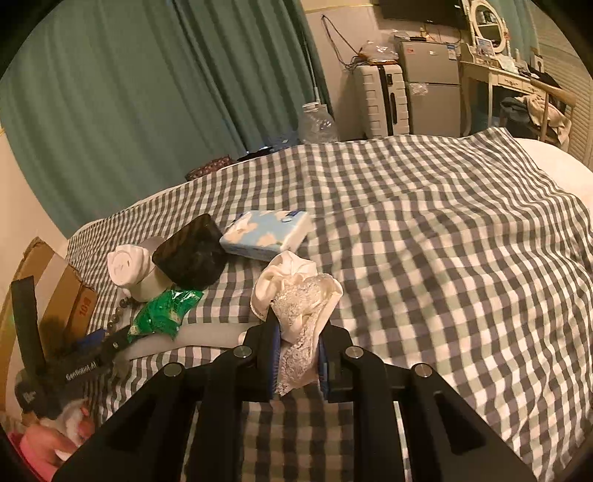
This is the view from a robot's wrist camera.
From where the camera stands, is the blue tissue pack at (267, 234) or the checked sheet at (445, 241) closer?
the checked sheet
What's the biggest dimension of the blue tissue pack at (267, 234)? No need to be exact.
8 cm
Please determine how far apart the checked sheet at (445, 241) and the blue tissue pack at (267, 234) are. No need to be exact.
14 cm
